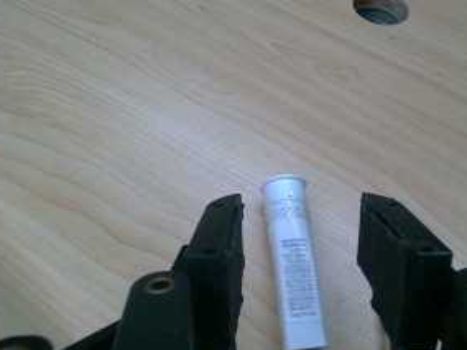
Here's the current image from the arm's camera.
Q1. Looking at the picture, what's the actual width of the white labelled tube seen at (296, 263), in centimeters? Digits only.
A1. 1.9

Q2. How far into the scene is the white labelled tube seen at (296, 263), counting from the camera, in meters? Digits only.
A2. 0.175

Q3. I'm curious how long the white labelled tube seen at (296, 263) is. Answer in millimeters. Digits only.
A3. 87

